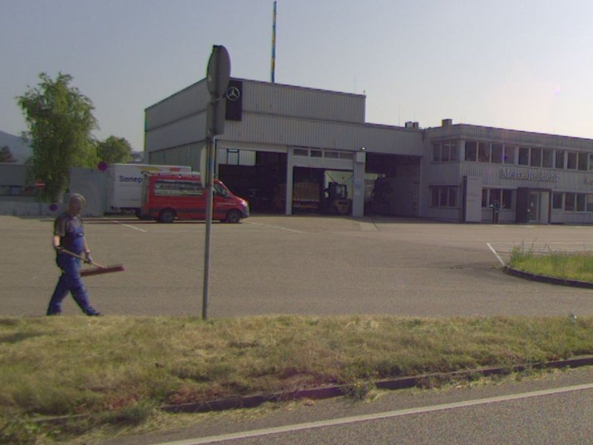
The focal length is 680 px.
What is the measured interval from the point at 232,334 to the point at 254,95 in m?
39.9

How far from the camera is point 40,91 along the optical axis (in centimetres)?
8314

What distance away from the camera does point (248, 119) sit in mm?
45600

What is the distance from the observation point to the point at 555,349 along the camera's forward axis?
6.76 m

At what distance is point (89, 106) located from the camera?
3206 inches

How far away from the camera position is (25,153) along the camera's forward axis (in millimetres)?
83624

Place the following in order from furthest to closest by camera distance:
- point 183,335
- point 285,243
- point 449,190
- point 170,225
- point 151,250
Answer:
1. point 449,190
2. point 170,225
3. point 285,243
4. point 151,250
5. point 183,335

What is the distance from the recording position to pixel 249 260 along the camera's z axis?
17.1m

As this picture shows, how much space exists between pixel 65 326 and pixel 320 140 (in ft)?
133

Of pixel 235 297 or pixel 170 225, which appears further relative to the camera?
pixel 170 225

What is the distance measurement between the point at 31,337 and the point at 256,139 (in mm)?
39735

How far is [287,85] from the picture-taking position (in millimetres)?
46412

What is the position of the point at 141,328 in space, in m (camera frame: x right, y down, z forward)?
(-1.43, 0.98, 7.00)

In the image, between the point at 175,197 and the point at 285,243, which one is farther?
the point at 175,197

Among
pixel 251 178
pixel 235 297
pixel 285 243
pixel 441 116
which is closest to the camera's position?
pixel 235 297

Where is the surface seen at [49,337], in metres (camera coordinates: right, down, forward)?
(-2.16, 1.00, 6.81)

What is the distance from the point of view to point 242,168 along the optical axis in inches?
2704

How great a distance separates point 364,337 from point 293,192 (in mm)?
43988

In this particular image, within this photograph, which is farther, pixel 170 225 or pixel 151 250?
pixel 170 225

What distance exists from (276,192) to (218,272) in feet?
128

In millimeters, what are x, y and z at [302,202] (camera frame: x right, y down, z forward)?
(540, -1444, 51227)

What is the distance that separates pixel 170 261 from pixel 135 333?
9697 millimetres

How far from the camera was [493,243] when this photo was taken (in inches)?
987
